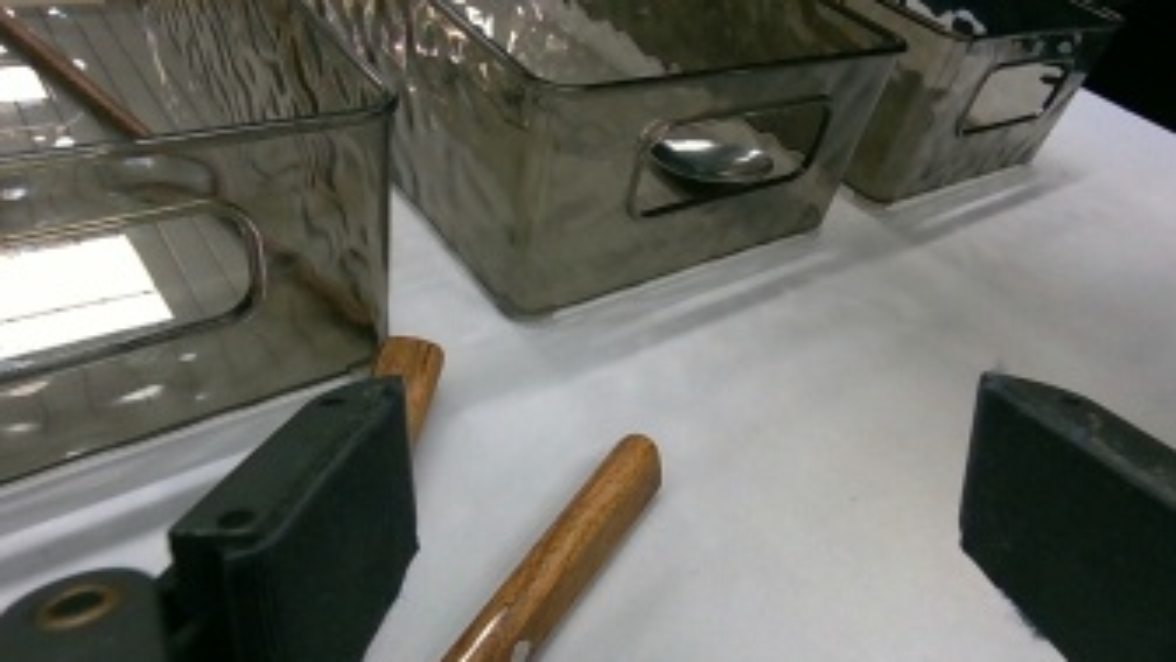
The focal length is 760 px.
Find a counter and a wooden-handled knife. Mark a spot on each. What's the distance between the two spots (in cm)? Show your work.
Counter: pixel (834, 471), depth ≈ 21.7 cm
Wooden-handled knife: pixel (519, 618), depth ≈ 15.1 cm
Offset in the image plane ≈ 8.3 cm
Depth offset = 21.7 − 15.1 = 6.6 cm
Distance = √(offset in the image plane² + depth offset²) = √(8.3² + 6.6²) = 10.6 cm
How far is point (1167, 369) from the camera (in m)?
0.291
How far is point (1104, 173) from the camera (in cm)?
42.2
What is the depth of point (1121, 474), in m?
0.072
